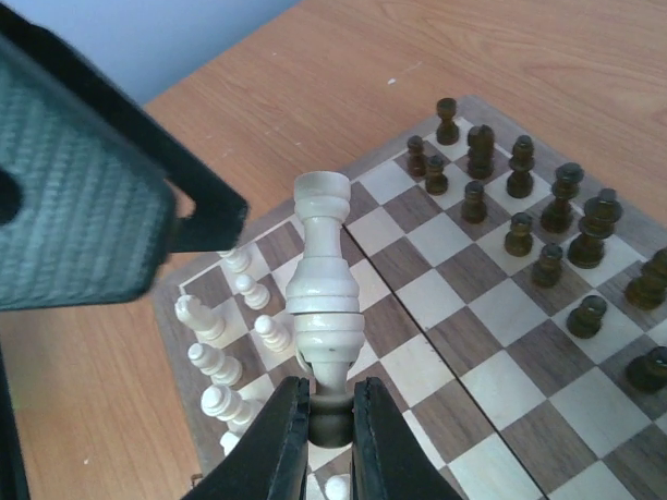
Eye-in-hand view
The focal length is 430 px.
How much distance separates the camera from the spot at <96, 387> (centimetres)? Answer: 30.6
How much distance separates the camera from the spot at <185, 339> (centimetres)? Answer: 27.9
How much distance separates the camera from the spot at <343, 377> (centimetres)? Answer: 8.8
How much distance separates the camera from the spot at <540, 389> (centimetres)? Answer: 20.8
